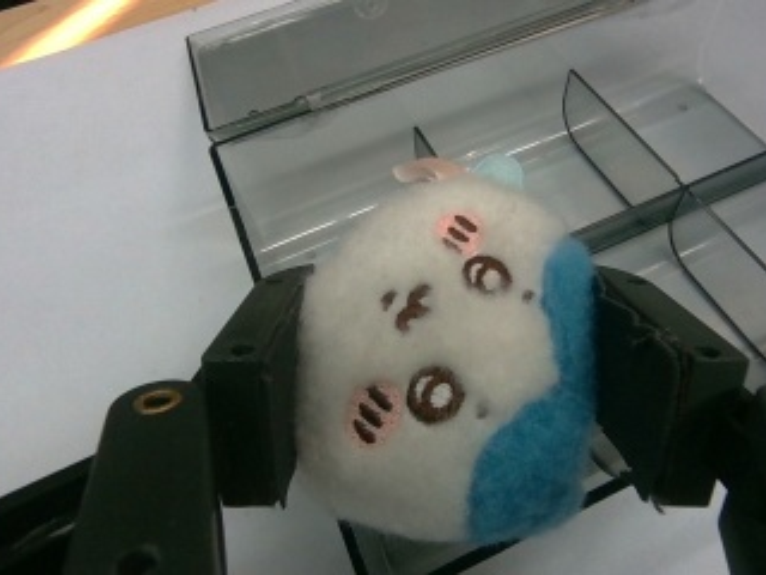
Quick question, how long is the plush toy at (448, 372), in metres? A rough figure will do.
roughly 0.07 metres

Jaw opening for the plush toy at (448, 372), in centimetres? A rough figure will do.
roughly 4 centimetres

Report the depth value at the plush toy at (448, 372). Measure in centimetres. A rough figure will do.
roughly 7 centimetres

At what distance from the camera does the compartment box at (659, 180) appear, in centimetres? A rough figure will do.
roughly 16 centimetres

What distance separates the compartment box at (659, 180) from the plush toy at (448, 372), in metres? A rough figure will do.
roughly 0.12 metres

